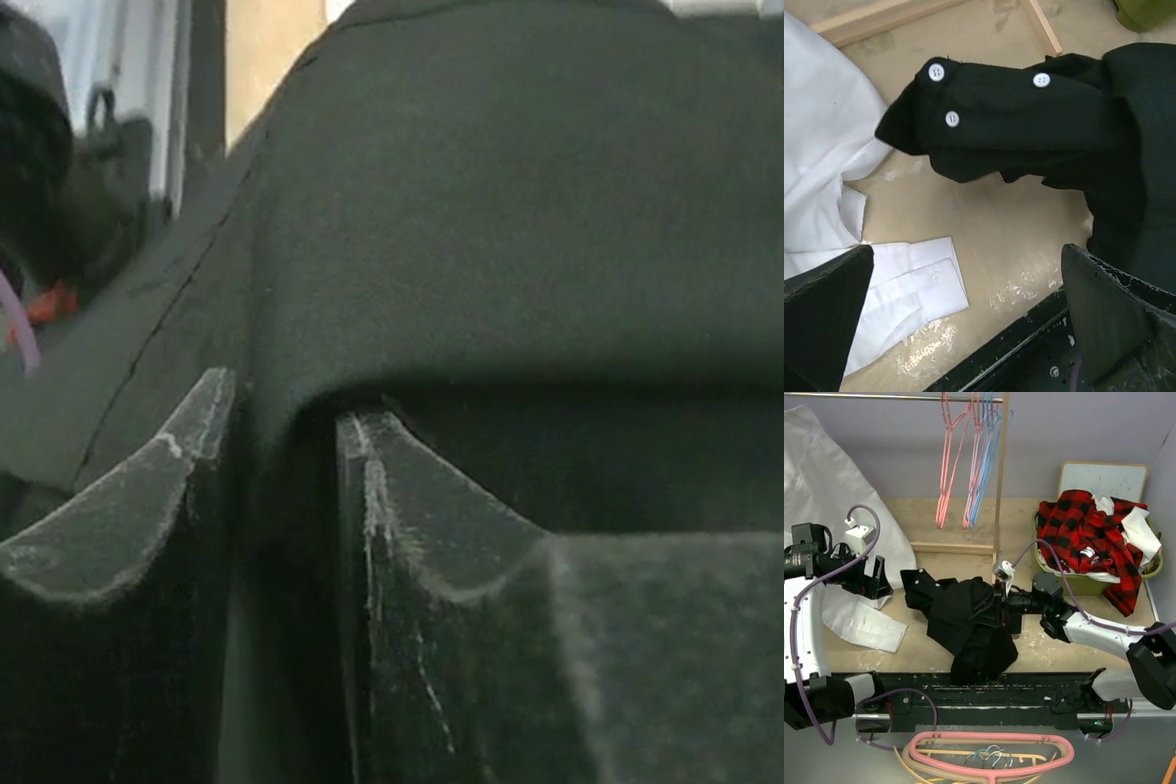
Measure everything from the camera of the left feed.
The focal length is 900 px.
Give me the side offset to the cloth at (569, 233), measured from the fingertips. Estimate: 4.9 cm to the right.
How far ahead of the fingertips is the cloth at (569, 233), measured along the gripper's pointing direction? Still 2.0 cm.
